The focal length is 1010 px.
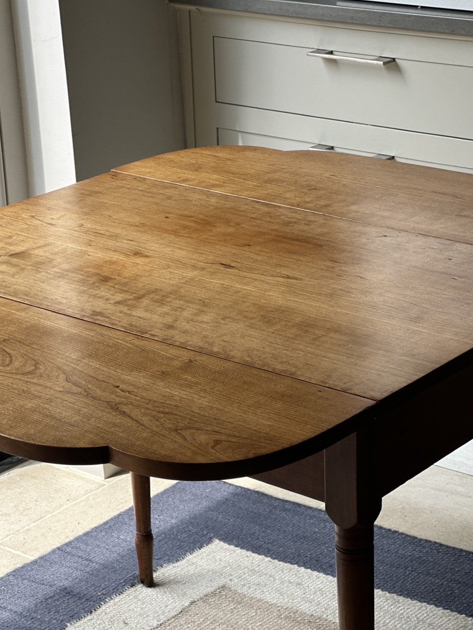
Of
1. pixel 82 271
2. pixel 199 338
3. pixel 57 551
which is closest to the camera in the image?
pixel 199 338

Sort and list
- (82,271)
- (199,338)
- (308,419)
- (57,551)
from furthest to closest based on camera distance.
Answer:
1. (57,551)
2. (82,271)
3. (199,338)
4. (308,419)

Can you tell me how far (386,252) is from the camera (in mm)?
1490

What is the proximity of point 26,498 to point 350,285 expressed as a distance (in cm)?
144

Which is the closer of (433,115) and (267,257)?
(267,257)

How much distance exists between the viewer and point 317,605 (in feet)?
6.73

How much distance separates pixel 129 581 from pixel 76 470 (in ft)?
1.89

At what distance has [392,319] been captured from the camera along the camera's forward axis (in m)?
1.26

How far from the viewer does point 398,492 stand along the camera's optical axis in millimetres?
2510

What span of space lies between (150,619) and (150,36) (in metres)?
1.49

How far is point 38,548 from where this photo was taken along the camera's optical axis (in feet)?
7.57

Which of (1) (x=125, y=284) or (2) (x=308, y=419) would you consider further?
(1) (x=125, y=284)

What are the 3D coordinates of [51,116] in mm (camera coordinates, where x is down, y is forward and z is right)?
(-487, 2480, -453)

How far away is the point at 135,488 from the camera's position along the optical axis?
2.04 metres

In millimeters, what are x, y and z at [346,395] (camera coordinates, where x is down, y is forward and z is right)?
(86, 1067, 116)

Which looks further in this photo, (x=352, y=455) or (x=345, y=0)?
(x=345, y=0)

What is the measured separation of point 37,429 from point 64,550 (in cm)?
136

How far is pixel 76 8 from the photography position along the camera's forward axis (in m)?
2.41

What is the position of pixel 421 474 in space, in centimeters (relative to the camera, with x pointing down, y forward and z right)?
(41, 260, 47)

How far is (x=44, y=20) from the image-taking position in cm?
239

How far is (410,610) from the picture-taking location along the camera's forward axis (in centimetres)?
203

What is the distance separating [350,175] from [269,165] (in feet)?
0.54

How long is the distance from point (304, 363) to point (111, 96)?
160cm
